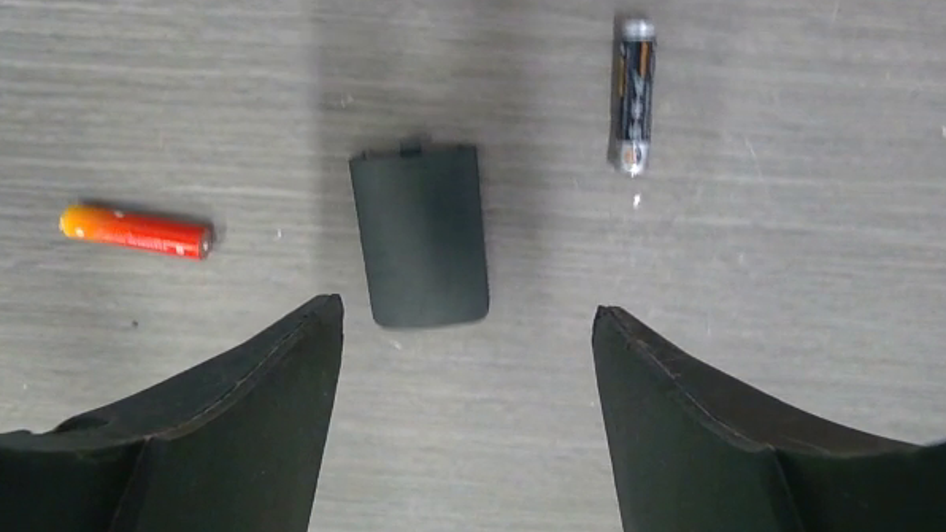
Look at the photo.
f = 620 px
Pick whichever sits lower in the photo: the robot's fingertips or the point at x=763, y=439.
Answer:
The point at x=763, y=439.
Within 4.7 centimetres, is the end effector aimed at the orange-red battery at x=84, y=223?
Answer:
No.
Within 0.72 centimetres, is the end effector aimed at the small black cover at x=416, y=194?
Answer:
No.
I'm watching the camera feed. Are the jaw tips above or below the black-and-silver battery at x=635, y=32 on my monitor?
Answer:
Below.
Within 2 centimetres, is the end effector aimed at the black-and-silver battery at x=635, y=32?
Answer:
No.
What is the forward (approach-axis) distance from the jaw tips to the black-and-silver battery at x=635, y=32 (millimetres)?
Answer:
70 millimetres.
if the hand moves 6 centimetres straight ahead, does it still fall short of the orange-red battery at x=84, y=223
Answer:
No.
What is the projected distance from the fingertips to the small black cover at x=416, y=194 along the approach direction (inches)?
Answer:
1.9 inches.
